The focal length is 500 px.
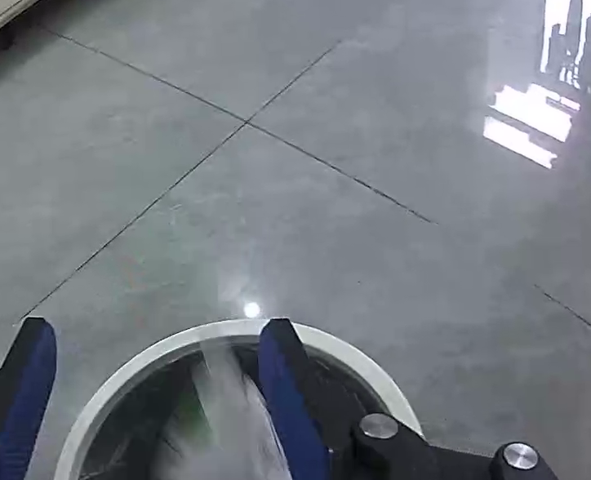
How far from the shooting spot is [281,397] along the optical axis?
0.105 m

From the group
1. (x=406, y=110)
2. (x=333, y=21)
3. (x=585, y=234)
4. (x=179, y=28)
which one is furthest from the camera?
(x=179, y=28)

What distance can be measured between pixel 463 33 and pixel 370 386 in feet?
2.793

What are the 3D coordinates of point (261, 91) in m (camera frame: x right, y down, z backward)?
(-0.058, -0.282, -0.929)

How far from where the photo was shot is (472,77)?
0.859m

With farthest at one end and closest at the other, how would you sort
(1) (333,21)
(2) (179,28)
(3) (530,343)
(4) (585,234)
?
(2) (179,28) → (1) (333,21) → (4) (585,234) → (3) (530,343)

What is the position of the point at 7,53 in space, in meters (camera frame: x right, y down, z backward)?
(-0.862, -0.580, -1.283)

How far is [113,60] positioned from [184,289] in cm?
71.1

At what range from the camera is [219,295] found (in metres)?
0.687

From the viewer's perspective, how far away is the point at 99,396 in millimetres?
336

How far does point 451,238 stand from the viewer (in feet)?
2.228

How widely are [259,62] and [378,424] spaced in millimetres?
988

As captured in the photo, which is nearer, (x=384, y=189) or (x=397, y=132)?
(x=384, y=189)

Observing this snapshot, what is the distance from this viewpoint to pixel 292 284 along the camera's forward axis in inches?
26.78

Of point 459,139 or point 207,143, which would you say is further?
point 207,143

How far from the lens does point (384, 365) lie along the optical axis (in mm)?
593

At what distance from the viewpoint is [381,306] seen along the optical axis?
640 millimetres

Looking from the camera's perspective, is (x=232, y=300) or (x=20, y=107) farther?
(x=20, y=107)

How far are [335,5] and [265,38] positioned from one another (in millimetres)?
195

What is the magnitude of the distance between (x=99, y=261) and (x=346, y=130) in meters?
0.461

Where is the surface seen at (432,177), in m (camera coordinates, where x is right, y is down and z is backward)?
(0.211, -0.090, -0.744)

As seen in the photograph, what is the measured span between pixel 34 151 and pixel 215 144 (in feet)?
1.397

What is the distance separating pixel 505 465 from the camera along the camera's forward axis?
3.09 inches
